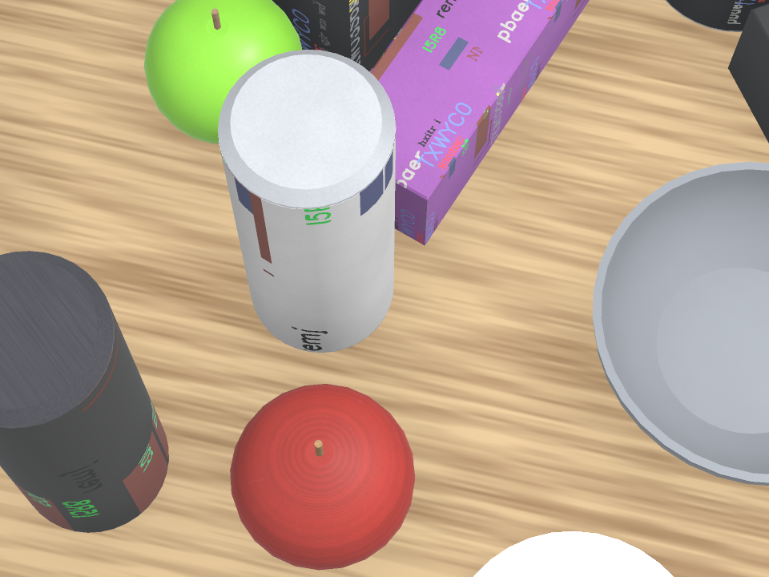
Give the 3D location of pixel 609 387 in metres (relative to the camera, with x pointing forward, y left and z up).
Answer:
(0.587, -0.082, -0.036)

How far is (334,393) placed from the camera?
0.535m

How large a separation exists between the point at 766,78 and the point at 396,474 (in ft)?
0.694

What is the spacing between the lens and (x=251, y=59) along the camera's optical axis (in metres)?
0.580

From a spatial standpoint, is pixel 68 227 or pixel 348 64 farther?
pixel 68 227

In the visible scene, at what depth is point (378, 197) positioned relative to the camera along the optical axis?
490mm

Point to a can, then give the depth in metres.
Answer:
(313,195), 0.470 metres

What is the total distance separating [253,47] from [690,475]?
0.719ft

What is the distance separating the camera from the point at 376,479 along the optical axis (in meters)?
0.521

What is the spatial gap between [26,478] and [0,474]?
0.256ft

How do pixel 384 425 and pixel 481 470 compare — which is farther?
pixel 481 470

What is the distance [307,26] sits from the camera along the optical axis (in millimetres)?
611

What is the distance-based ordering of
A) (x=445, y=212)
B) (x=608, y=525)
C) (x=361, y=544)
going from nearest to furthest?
(x=361, y=544), (x=608, y=525), (x=445, y=212)

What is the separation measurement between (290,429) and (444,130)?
0.420ft

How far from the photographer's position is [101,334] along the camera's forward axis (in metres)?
0.453

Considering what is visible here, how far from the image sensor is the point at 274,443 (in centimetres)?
52.3

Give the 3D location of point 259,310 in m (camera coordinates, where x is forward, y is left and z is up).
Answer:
(0.581, 0.045, -0.008)

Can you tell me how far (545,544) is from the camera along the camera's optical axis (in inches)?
22.12
